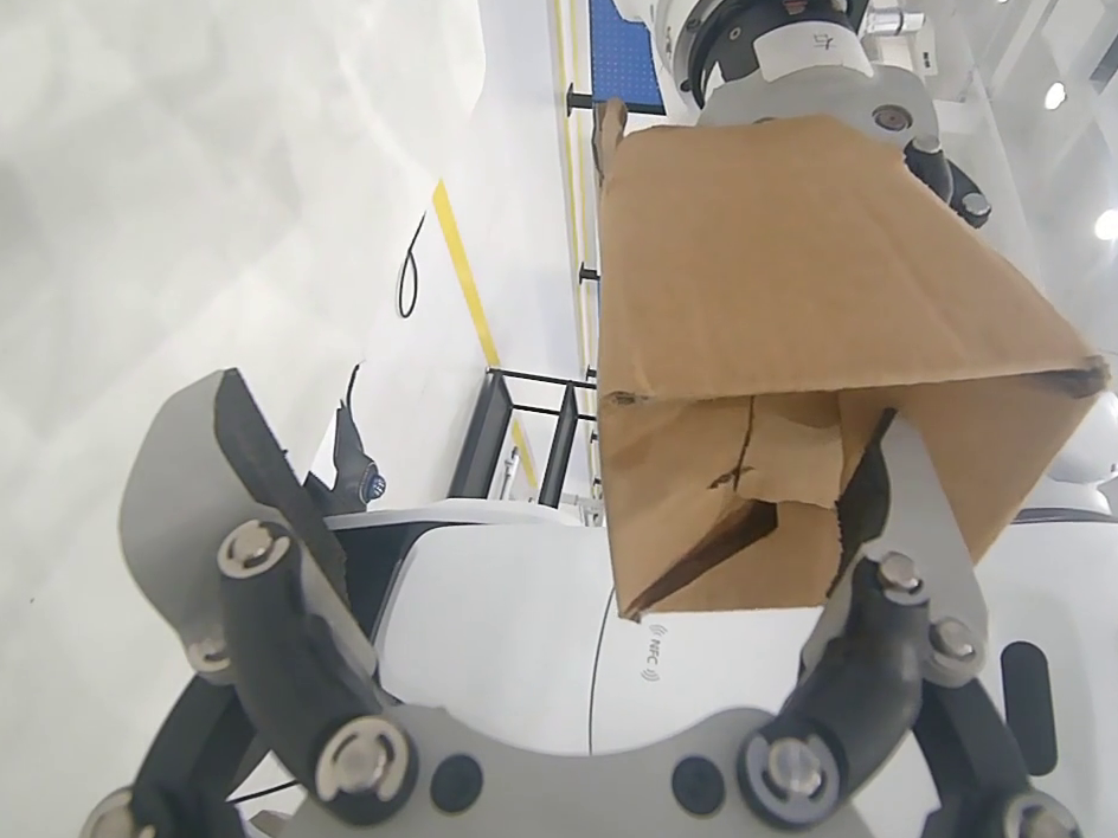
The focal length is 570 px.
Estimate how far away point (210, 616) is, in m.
0.075
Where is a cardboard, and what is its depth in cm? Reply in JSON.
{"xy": [789, 290], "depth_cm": 10.6}
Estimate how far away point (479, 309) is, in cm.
242.0
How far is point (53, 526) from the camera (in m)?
0.194
